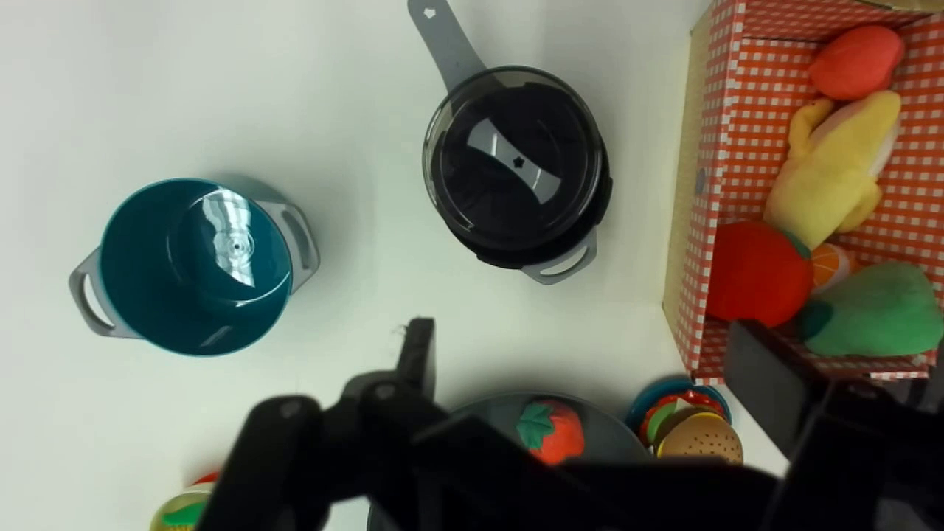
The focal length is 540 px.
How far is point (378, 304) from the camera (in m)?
0.437
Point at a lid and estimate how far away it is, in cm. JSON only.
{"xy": [509, 158], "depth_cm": 32.5}
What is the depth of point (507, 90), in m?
0.328
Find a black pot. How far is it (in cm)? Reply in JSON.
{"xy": [483, 247], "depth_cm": 35.3}
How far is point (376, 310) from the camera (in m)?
0.438
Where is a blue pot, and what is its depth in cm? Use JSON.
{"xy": [195, 295], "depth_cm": 41.4}
